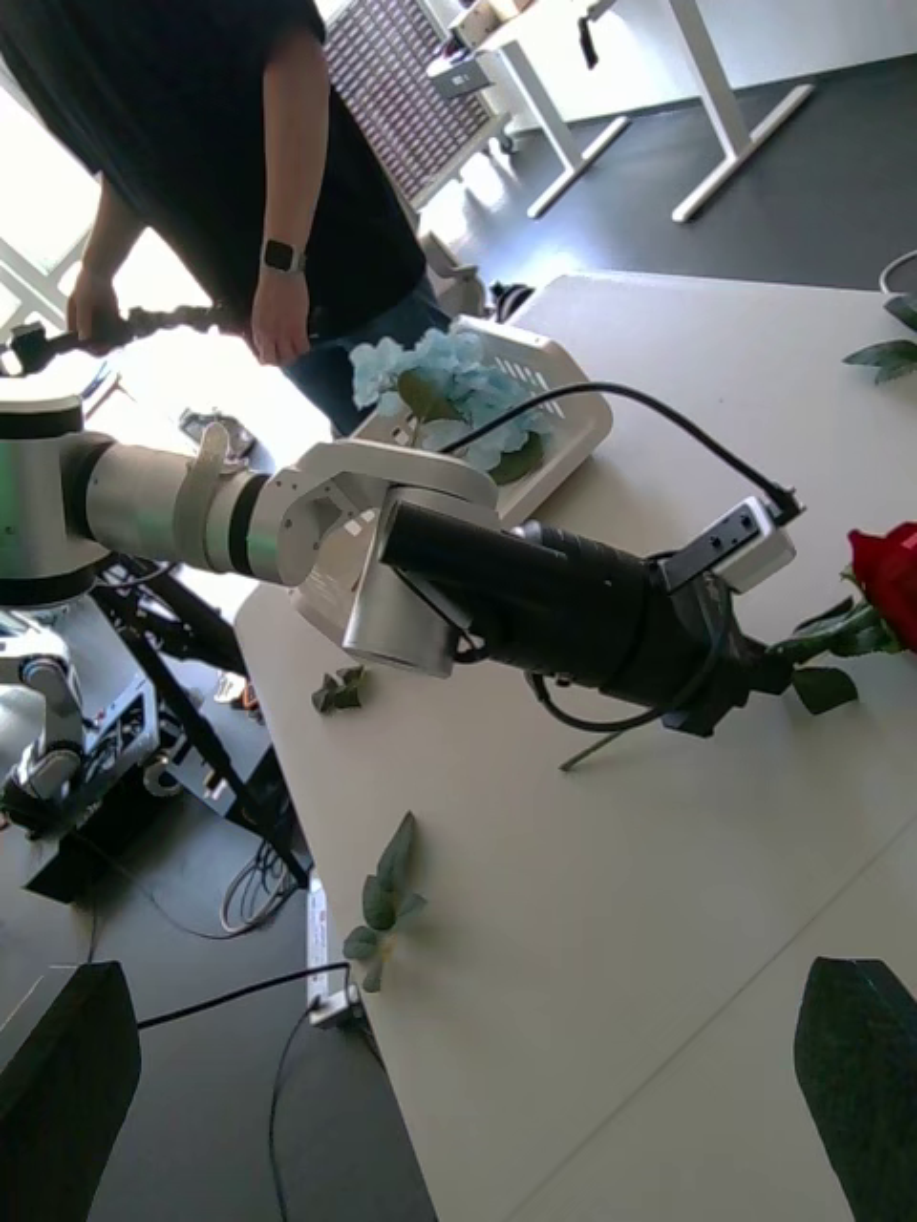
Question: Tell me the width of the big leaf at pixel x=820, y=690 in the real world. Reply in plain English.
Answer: It measures about 32 mm.

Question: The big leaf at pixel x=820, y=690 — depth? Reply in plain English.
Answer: Somewhere near 463 mm.

